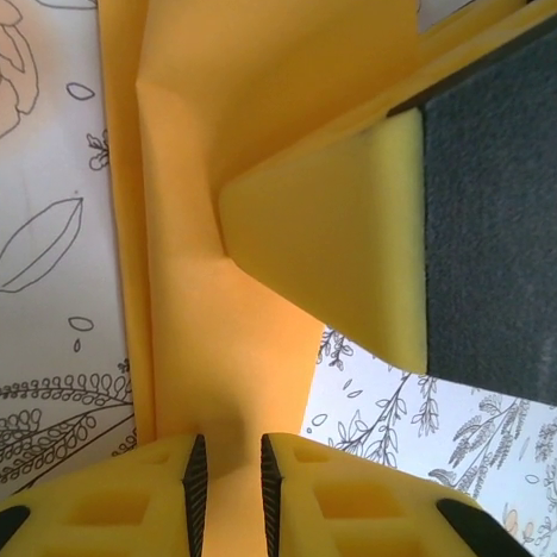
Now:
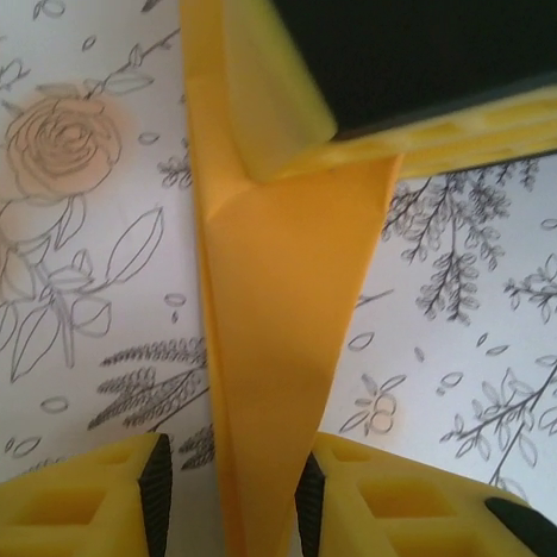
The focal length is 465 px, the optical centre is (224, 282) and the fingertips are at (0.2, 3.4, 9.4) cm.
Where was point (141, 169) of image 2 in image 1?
[63, 134]
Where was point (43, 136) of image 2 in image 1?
out of view
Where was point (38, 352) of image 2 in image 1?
out of view
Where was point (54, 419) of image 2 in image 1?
out of view
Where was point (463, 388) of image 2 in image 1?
[325, 427]
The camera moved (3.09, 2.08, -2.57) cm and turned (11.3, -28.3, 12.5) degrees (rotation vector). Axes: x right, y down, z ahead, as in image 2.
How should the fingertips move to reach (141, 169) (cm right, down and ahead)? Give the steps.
Same point in image 1: (63, 134)
Lens distortion: small
Without the rotation = (63, 134) rotated by (-11.3, 28.3, -12.5) degrees = (284, 247)
Parallax in x = 284 - 141 = 143 px
Pixels from centre = 284 - 224 = 60 px
Depth = (focal length × move right - pixels from centre × move ahead) / parallax = (465 × 3.09 - 60 × (-2.57)) / 143 = (1436.85 - (-154.2)) / 143 = 1591.05 / 143 = 11.1 cm
Right of the camera = (x - centre x) × depth / focal length = (141 - 224) × 11.1 / 465 = -2.0 cm
Down from the camera = (y - centre y) × depth / focal length = (169 - 282) × 11.1 / 465 = -2.7 cm
From the fingertips = (right, down, depth) - fingertips = (-2.0, -2.7, 11.1) - (0.2, 3.4, 9.4) = (-2.2, -6.1, 1.7) cm
Would closing now pinch that exact spot? no
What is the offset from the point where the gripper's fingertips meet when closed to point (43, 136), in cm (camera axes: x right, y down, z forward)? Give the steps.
Same point in image 1: out of view, so can't triangulate
Depth by eye ≈ 11.1 cm
Right of the camera = (x - centre x) × depth / focal length = (43 - 224) × 11.1 / 465 = -4.3 cm
Down from the camera = (y - centre y) × depth / focal length = (136 - 282) × 11.1 / 465 = -3.5 cm
From the fingertips = (right, down, depth) - fingertips = (-4.3, -3.5, 11.1) - (0.2, 3.4, 9.4) = (-4.5, -6.9, 1.7) cm
Would closing now pinch that exact spot? no
